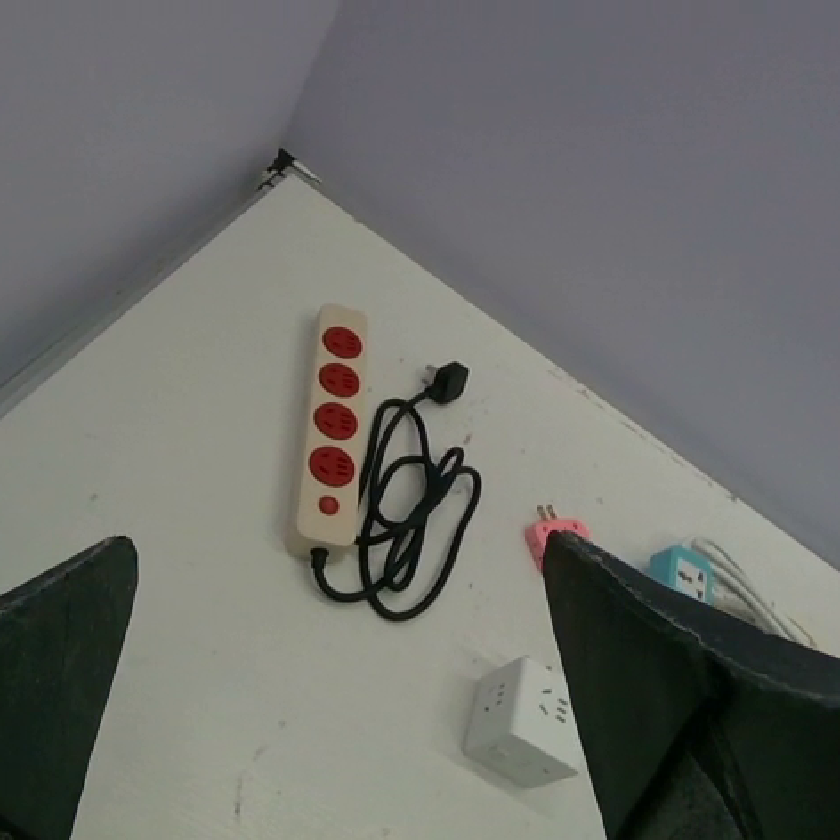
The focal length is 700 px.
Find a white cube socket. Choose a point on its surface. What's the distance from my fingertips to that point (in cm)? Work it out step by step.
Where the fingertips would meet: at (341, 547), depth ≈ 14.8 cm
White cube socket: at (520, 730), depth ≈ 44.6 cm
Ahead = object depth - fingertip depth = 44.6 - 14.8 = 29.8 cm
Right of the fingertips ≈ 9.9 cm
Down from the fingertips ≈ 16.8 cm
Straight-line distance = sqrt(ahead^2 + right^2 + down^2) = sqrt(29.8^2 + 9.9^2 + 16.8^2) = 35.6 cm
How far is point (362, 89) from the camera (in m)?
0.73
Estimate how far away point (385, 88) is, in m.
0.72
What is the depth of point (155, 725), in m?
0.40
